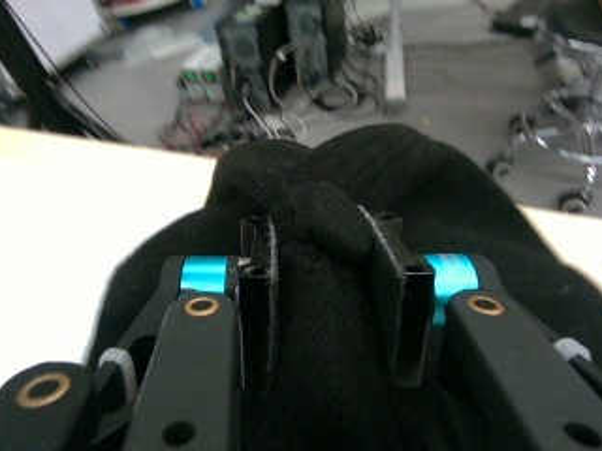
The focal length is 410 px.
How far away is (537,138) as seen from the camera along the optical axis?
1.149 m

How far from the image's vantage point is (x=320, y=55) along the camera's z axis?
1.568 m

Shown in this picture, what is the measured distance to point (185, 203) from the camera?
0.356 meters

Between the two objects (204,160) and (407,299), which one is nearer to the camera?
(407,299)

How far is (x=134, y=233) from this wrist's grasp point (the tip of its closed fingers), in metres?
0.267

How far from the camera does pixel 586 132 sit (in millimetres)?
1113

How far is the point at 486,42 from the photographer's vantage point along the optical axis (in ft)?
5.622

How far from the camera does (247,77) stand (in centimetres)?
150.5

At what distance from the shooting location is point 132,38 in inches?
91.46

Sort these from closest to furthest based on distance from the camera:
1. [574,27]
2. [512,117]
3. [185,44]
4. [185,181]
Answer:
[185,181] → [574,27] → [512,117] → [185,44]

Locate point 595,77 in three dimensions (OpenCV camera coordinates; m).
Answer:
(0.739, -0.373, 1.074)

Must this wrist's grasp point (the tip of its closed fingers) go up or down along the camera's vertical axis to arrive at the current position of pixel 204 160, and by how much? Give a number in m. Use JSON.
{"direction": "up", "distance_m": 0.071}

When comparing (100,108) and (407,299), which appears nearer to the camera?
(407,299)

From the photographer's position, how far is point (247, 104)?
158.2 cm

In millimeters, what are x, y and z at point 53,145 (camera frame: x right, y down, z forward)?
(-291, -94, 460)

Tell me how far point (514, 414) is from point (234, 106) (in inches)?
65.23

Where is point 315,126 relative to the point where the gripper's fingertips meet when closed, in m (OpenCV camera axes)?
(0.048, -0.373, 1.411)

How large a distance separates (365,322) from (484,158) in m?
1.306

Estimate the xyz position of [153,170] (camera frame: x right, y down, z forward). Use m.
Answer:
(-0.148, -0.055, 0.399)

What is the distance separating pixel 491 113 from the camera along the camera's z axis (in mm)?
1396

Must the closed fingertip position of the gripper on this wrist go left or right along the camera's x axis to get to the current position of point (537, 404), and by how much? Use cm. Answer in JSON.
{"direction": "right", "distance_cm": 2.8}

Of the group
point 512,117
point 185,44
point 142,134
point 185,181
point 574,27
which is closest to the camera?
point 185,181

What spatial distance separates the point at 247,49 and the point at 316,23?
10.83 inches

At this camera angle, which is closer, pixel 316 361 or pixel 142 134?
pixel 316 361

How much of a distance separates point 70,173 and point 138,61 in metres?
1.977

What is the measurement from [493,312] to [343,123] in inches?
58.92

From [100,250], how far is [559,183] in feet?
3.889
